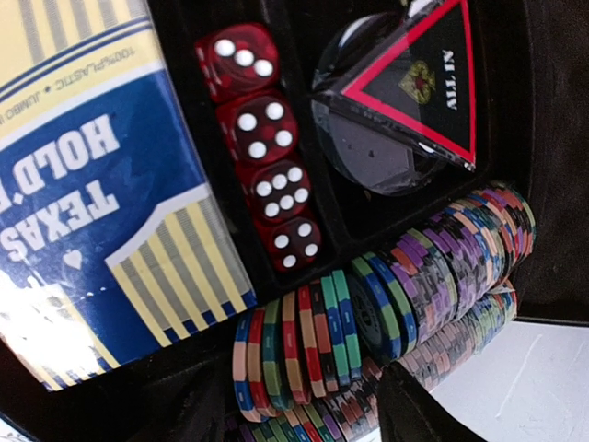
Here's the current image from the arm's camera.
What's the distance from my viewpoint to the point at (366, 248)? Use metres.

0.092 meters

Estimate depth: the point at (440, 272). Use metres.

0.085 meters

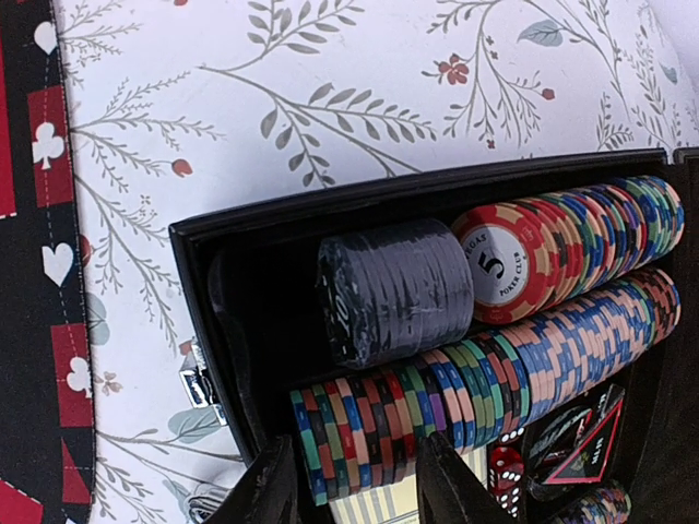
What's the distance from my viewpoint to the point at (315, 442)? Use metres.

0.093 meters

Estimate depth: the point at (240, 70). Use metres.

0.110 meters

